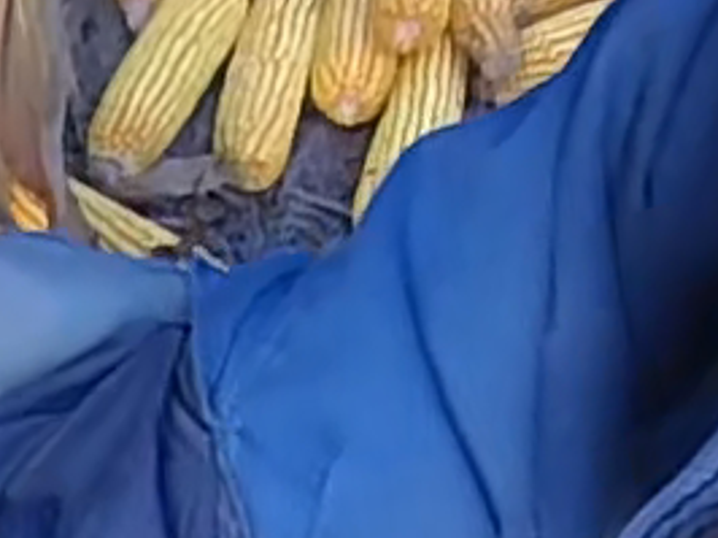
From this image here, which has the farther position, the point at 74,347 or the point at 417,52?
the point at 417,52

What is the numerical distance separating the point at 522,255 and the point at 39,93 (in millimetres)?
569

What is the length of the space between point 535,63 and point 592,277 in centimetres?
76.5

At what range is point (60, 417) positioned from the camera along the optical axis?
455 millimetres

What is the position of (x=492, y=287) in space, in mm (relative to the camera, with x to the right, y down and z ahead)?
(34, 5, 421)

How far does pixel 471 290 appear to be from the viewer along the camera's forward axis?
0.423 meters

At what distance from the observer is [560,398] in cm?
42.5

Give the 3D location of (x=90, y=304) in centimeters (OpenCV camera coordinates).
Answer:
(-8.3, 1.1, 49.3)

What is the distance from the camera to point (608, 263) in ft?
1.361

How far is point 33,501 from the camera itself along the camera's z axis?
446 mm

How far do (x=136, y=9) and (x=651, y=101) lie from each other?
0.848 m

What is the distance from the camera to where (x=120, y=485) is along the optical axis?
1.427 feet

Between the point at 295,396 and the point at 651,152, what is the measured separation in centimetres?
11.1

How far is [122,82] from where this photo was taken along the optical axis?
1130mm

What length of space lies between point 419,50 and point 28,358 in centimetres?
70.6

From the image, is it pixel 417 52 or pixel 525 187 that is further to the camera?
pixel 417 52

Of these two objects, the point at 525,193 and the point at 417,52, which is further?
the point at 417,52

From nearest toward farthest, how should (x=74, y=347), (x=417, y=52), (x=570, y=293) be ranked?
(x=570, y=293)
(x=74, y=347)
(x=417, y=52)

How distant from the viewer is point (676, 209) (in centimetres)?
39.9

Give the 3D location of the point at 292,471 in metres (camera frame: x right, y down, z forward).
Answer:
(-0.017, 0.053, 0.425)

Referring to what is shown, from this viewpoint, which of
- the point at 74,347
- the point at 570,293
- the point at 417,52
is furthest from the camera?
the point at 417,52

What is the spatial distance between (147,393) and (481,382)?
0.099 m

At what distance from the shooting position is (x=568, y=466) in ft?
1.412
